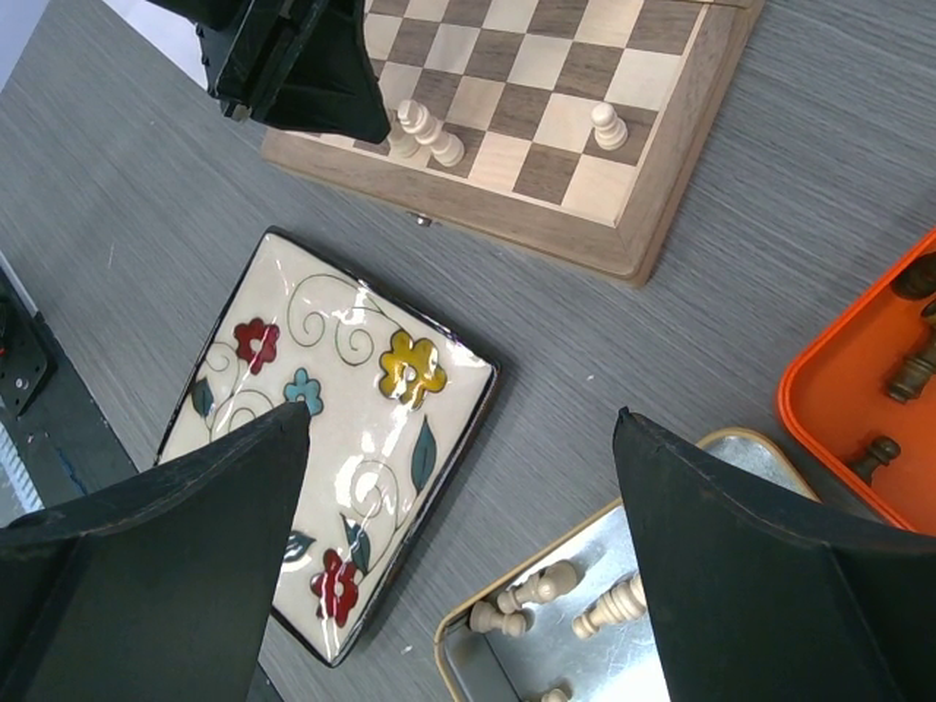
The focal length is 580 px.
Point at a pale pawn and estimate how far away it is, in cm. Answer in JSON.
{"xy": [557, 581], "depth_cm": 28.1}
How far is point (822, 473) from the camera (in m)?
0.26
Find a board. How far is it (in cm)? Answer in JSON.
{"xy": [515, 73], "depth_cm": 32.7}
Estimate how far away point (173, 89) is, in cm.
50.3
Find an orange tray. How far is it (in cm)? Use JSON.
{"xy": [834, 402], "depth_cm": 25.8}
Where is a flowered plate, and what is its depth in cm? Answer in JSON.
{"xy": [395, 391], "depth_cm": 35.0}
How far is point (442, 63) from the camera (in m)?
0.35
